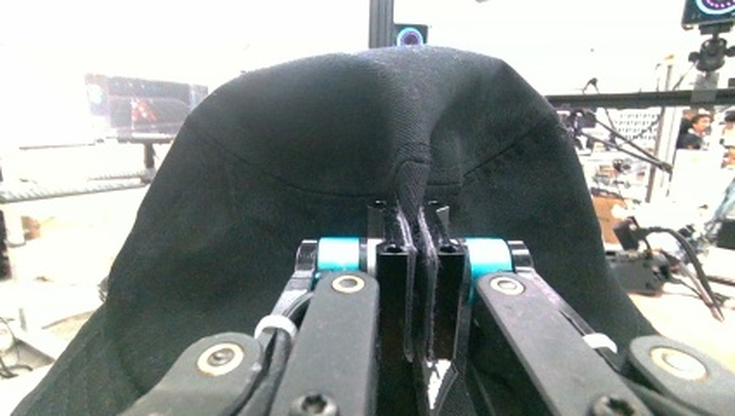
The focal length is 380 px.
Looking at this photo, would you say the point at x=449, y=304 is nearer to the camera than the point at x=110, y=236?
[A] No
[B] Yes

[B]

Looking at this photo, would you say the point at x=169, y=139 is nearer to the camera than the point at x=442, y=311?
[A] No
[B] Yes

[A]

Looking at this photo, would you say the point at x=531, y=312 is nearer to the camera than the point at x=89, y=234?
[A] Yes
[B] No

[A]

Depth reading at the point at x=92, y=94?
[A] 0.3 meters
[B] 0.9 meters
[C] 0.6 meters
[D] 1.6 meters

[D]

how far is the point at x=92, y=94 from the point at x=89, y=234 in real life
[A] 1.1 meters
[B] 0.6 meters
[C] 0.3 meters
[D] 0.2 meters

[B]

Between the point at x=531, y=312 and the point at x=169, y=139, how far is it?
[A] 1.4 meters
[B] 1.0 meters
[C] 2.1 meters

[C]

